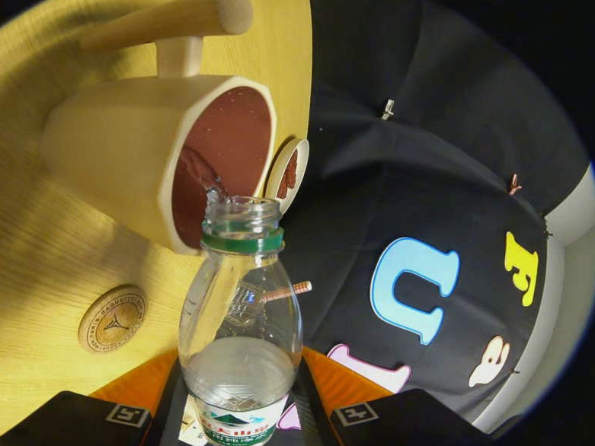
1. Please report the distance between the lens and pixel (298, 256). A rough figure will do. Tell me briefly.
Roughly 27 inches.
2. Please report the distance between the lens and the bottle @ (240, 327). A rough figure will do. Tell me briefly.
About 3 inches from the camera.
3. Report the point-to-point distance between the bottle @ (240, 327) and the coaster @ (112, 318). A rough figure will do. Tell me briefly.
I'd say 7 inches.
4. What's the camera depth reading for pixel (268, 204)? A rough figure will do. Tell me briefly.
About 4 inches.
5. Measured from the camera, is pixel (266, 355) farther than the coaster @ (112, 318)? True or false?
False.
